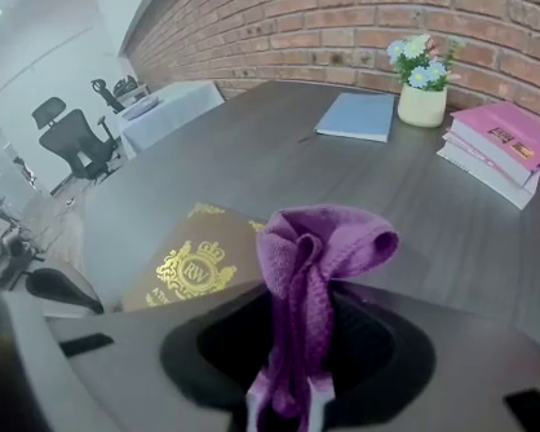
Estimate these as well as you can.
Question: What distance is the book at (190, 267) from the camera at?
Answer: 20.1 cm.

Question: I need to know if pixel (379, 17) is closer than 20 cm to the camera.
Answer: No.

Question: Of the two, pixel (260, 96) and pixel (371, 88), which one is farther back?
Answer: Pixel (260, 96).

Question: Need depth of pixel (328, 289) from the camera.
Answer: 9.6 cm.

